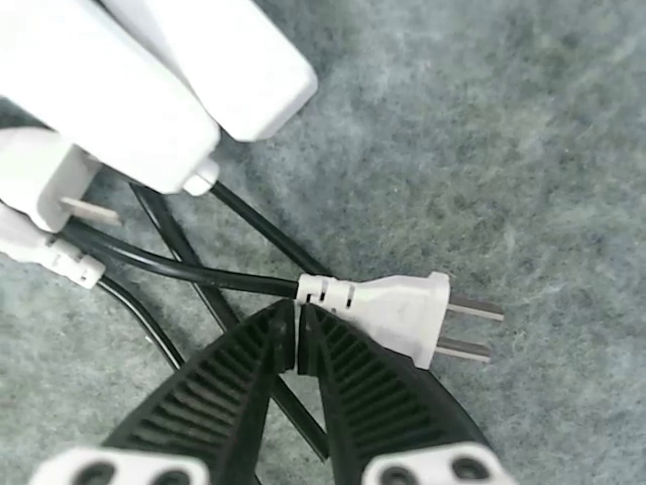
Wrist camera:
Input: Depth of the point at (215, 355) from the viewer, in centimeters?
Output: 10.1 centimeters
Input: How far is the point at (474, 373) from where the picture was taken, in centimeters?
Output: 14.0 centimeters
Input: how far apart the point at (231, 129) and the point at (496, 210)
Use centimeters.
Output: 7.5 centimeters
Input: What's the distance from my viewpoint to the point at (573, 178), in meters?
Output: 0.125 meters
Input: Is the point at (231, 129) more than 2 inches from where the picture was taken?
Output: yep
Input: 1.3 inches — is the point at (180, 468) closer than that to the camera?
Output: nope
